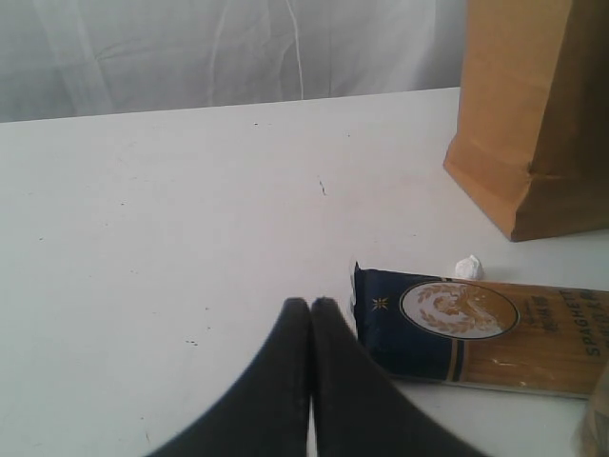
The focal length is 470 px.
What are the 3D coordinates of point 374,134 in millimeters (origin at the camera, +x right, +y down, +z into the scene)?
(93, -95, 614)

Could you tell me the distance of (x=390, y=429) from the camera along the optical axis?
0.065 meters

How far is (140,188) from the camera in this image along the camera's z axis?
514 millimetres

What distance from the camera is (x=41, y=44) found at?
2.280 ft

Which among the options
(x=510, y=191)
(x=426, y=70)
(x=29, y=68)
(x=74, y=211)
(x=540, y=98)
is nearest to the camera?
(x=540, y=98)

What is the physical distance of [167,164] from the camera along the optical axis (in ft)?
1.842

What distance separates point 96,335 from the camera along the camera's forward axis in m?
0.339

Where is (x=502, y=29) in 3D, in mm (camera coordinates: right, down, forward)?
(155, -138, 368)

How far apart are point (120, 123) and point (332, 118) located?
0.304 meters

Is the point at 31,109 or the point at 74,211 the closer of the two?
the point at 74,211

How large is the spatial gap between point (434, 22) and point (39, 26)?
1.952ft

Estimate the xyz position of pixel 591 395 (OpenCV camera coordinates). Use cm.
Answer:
(16.9, 11.0, 27.7)

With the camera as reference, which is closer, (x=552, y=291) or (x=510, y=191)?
(x=552, y=291)

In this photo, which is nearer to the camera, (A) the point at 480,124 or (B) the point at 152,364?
(B) the point at 152,364

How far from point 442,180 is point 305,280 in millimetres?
215

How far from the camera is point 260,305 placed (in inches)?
14.10

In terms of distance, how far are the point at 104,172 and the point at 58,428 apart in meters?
0.329

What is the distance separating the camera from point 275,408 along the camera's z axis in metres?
0.070

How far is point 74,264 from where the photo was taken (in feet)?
1.333

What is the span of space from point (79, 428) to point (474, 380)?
23.6cm

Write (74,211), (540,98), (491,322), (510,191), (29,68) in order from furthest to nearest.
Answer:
(29,68), (74,211), (510,191), (540,98), (491,322)

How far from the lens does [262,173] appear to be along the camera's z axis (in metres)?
0.534

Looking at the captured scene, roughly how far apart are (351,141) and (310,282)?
0.270 metres
